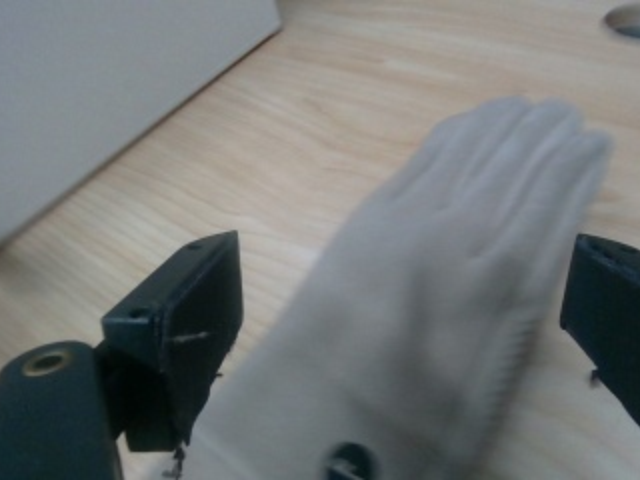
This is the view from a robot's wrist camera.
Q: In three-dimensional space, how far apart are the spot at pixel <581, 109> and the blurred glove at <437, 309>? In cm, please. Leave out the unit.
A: 15.7
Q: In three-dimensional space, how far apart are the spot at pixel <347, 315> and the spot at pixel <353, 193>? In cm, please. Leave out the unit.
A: 7.7
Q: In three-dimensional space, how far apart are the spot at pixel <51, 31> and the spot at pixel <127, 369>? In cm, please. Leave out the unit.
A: 23.0
